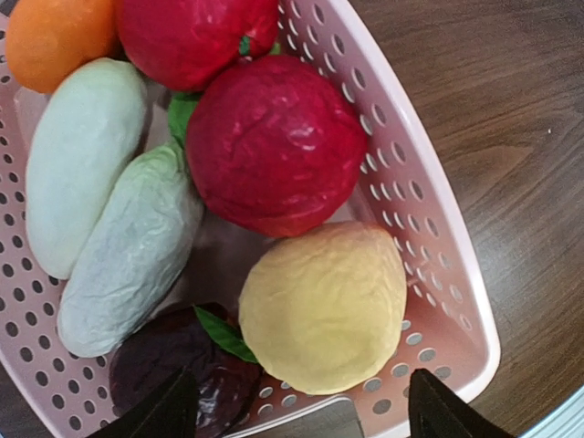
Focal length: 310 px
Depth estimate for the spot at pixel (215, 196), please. Its depth is about 10.7 cm.
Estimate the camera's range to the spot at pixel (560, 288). It's roughly 18.6 cm from the lens.
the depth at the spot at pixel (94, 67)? Its depth is about 11.3 cm.
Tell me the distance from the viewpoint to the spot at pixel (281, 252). 12.1 cm from the camera.
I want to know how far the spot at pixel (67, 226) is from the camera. Somewhere near 12.1 cm.
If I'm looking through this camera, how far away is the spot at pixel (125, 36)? Roughly 9.9 cm.
